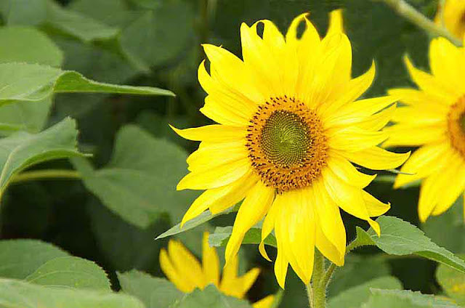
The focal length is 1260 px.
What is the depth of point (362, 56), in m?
1.345
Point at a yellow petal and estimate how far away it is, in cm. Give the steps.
Position in the image: (296, 232)
Edge pixels: (291, 190), (304, 282)
Size in pixels = √((304 − 291)² + (282 − 190)²) = 93 px
True size ≈ 6.4 cm
Depth = focal length × true size / size in pixels = 1260 × 6.4 / 93 = 86.7 cm
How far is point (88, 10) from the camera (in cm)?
157.7
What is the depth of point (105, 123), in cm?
156.0
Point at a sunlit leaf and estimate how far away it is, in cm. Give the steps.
Position in the image: (70, 274)
Edge pixels: (26, 277), (107, 278)
Size in pixels = √((107 − 26)² + (278 − 277)²) = 81 px
True size ≈ 5.6 cm
Depth = focal length × true size / size in pixels = 1260 × 5.6 / 81 = 87.1 cm
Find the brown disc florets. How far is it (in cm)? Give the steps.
Position in the image: (286, 144)
Edge pixels: (277, 97), (296, 188)
Size in pixels = √((296 − 277)² + (188 − 97)²) = 93 px
True size ≈ 6.7 cm
Depth = focal length × true size / size in pixels = 1260 × 6.7 / 93 = 90.8 cm
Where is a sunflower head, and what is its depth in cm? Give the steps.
Position in the image: (290, 141)
Edge pixels: (283, 285), (294, 19)
Size in pixels = √((294 − 283)² + (285 − 19)²) = 266 px
True size ≈ 18.7 cm
Depth = focal length × true size / size in pixels = 1260 × 18.7 / 266 = 88.6 cm
